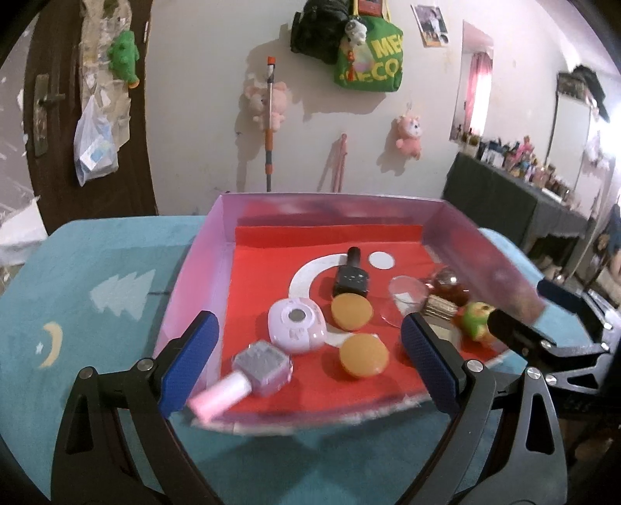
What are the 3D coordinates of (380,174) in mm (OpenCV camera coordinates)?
(416, -421, 1286)

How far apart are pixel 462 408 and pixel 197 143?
1326mm

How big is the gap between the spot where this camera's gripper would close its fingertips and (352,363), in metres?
0.064

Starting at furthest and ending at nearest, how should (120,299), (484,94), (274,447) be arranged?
(484,94)
(120,299)
(274,447)

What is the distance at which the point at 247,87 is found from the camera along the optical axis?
0.929 meters

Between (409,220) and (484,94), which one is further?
(484,94)

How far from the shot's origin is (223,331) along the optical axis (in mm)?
189

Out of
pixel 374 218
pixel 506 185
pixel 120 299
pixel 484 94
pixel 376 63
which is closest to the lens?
pixel 120 299

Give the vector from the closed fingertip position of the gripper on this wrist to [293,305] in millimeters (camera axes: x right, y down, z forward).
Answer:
(-12, 12, 61)

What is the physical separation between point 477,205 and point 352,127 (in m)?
0.819

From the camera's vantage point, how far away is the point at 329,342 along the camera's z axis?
7.55 inches

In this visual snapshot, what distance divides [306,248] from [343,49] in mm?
969

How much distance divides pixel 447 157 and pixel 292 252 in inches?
56.31

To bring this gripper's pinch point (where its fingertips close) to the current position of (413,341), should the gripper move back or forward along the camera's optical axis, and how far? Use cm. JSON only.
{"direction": "back", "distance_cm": 3.6}

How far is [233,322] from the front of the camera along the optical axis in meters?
0.200

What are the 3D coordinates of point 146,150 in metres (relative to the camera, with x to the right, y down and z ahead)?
(-0.882, -0.535, 1.011)

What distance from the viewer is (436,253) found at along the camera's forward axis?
0.316 m

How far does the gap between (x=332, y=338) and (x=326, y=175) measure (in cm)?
116.4

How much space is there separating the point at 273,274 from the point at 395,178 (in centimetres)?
126.6

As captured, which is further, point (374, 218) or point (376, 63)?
point (376, 63)

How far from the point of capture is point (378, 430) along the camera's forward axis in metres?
0.128

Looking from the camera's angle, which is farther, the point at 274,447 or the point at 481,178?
the point at 481,178

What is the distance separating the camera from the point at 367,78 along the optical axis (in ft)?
2.763

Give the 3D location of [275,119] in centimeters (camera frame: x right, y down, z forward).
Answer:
(-14.8, -57.7, 95.9)

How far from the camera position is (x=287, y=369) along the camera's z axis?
0.149 metres

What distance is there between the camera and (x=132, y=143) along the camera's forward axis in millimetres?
856

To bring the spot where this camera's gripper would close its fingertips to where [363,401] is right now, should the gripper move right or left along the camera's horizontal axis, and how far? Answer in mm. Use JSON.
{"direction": "right", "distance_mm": 40}
